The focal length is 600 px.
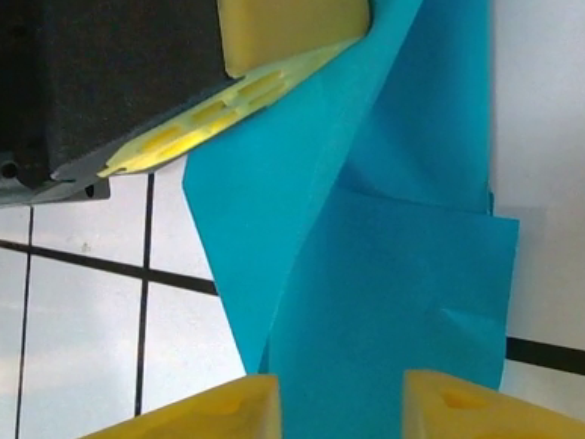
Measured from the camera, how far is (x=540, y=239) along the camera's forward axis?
100 millimetres

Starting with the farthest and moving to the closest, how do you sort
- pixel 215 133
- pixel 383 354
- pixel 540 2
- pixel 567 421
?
1. pixel 215 133
2. pixel 383 354
3. pixel 540 2
4. pixel 567 421

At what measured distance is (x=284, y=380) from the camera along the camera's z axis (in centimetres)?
13.7

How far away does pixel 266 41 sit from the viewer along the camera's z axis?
10.4cm

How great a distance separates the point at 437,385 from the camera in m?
0.084

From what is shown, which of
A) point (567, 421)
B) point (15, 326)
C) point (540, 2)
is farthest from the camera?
point (15, 326)

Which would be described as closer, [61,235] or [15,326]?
[61,235]

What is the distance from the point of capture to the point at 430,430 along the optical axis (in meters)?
0.072

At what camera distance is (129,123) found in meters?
0.102

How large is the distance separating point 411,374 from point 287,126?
7.2cm

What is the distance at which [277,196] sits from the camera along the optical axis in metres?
0.143

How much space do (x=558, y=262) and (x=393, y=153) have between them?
0.038 metres

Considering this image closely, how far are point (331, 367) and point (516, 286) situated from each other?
4.5 cm

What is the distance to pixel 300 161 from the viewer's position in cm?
13.9

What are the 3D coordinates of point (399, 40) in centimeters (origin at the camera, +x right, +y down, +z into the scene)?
(2.1, -3.6, 11.6)

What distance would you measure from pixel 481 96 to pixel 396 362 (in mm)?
54

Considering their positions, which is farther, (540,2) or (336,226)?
(336,226)

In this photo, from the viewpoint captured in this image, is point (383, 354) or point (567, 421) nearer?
point (567, 421)

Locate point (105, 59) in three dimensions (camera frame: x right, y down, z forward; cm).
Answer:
(-3.2, -2.7, 10.1)

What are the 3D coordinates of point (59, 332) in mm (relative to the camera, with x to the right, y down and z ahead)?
(-91, 44, 241)

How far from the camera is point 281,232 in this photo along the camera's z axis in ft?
0.466

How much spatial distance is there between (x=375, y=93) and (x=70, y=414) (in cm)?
17.9
